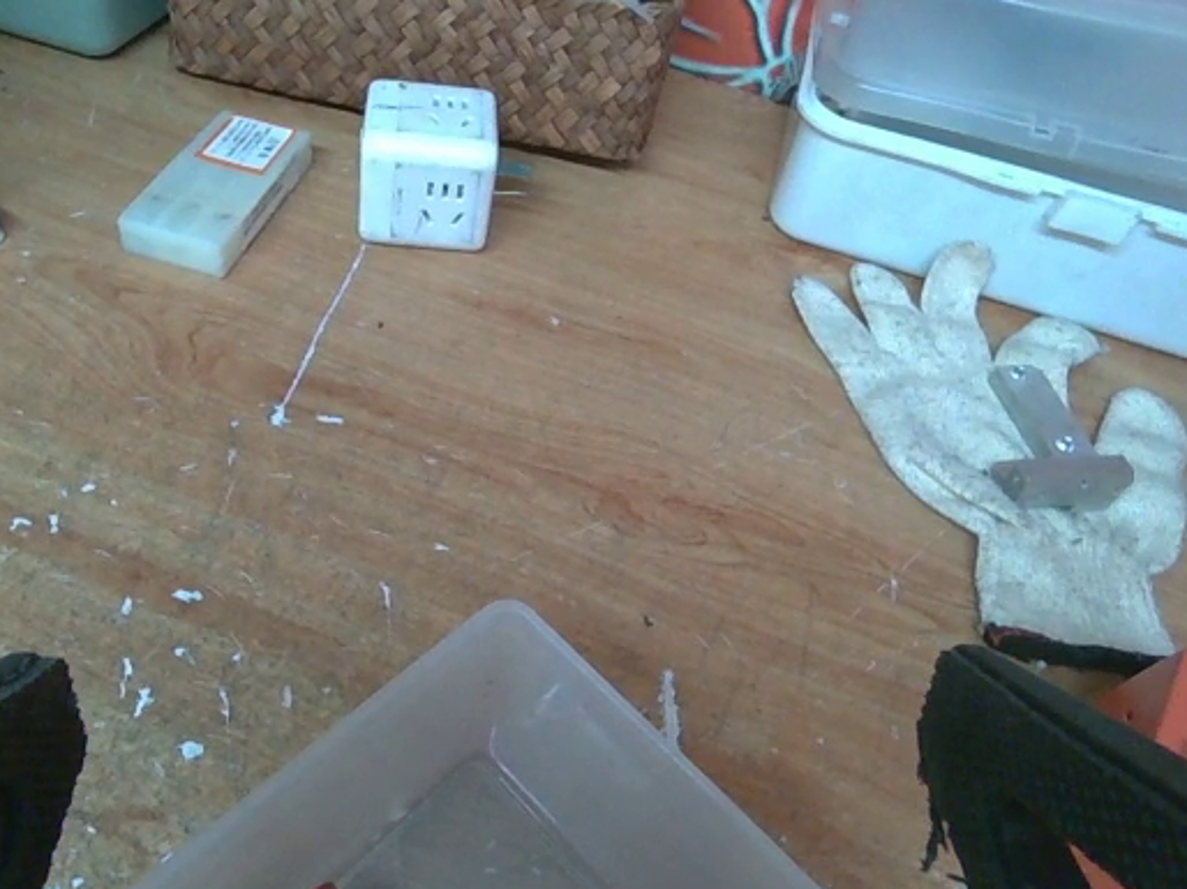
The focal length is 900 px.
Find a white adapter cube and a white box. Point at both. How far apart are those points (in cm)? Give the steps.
White adapter cube: pixel (428, 160), depth ≈ 37.3 cm
White box: pixel (1051, 65), depth ≈ 36.6 cm
Offset in the image plane ≈ 26.0 cm
Depth offset = 37.3 - 36.6 = 0.7 cm
Straight-line distance = sqrt(offset in the image plane^2 + depth offset^2) = sqrt(26.0^2 + 0.7^2) = 26.0 cm
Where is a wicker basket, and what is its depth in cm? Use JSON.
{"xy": [428, 10], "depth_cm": 42.6}
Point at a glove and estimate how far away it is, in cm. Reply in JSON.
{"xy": [987, 412], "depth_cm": 38.0}
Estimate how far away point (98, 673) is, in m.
0.262
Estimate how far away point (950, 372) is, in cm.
39.4
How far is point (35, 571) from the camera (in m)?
0.281
